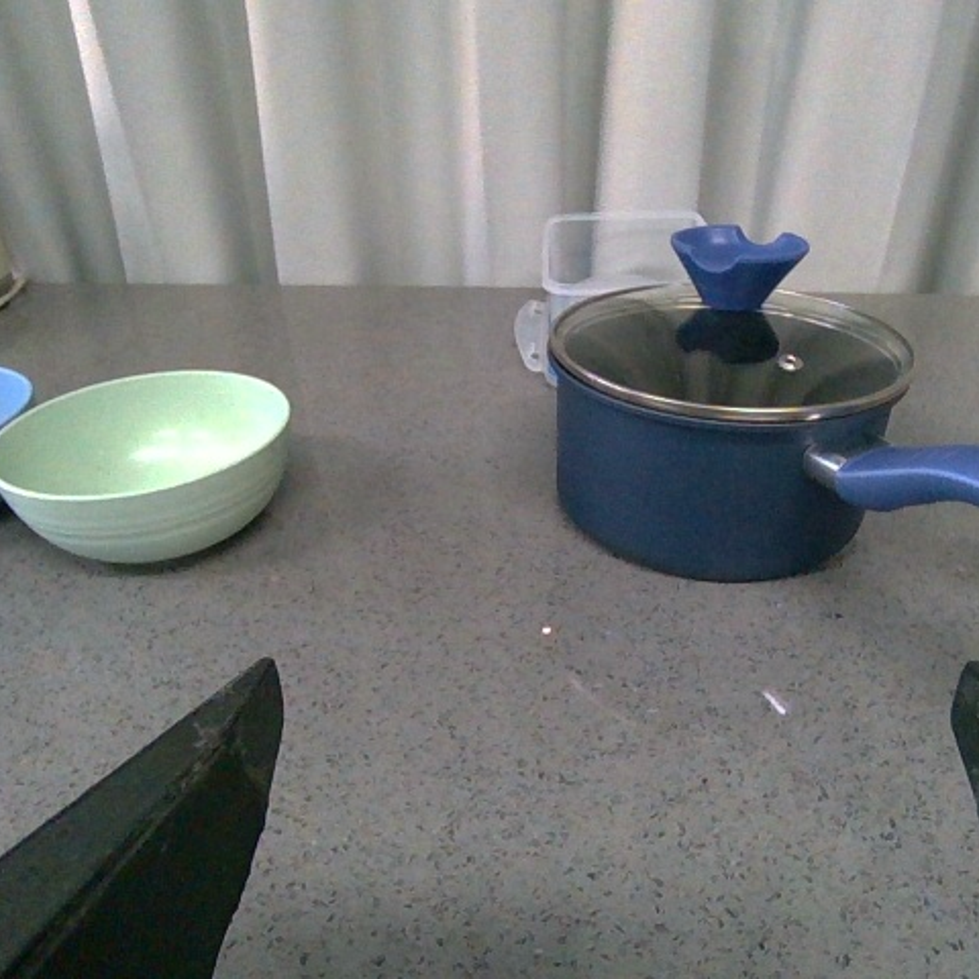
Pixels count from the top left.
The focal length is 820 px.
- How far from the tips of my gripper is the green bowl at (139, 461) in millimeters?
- about 413 mm
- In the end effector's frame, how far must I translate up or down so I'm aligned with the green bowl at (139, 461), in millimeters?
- 135 mm down
